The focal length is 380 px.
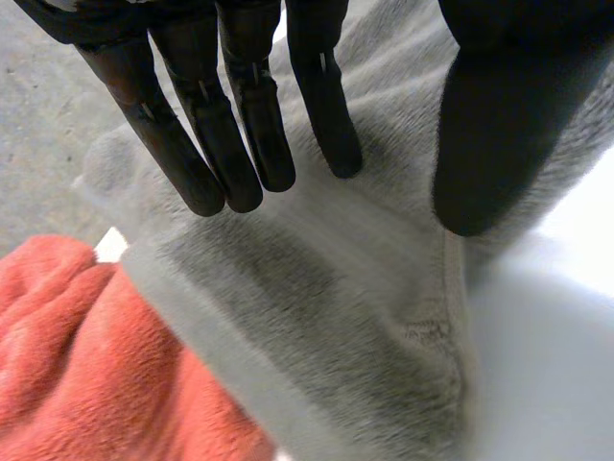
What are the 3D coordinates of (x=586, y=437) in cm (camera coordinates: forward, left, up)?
(9.8, -7.3, -5.3)

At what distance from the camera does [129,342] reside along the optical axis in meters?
0.150

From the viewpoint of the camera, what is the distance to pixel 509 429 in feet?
0.350

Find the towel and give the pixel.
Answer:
(318, 317)

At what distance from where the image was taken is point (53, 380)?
0.151 metres

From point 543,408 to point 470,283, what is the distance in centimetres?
4.1

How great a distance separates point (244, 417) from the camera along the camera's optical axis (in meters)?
0.131

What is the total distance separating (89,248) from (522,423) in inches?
9.88

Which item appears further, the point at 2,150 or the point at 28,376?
the point at 2,150

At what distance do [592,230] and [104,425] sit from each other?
0.178 metres

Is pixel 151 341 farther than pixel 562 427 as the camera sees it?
Yes

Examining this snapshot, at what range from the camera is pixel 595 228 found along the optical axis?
11.7cm

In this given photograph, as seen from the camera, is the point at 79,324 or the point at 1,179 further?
the point at 1,179

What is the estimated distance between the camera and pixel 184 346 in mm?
157

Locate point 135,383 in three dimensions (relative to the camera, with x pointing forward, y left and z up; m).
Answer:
(0.142, 0.065, -0.057)

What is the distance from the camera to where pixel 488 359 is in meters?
0.116

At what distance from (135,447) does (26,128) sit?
1.736ft

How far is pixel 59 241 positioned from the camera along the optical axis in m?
0.250
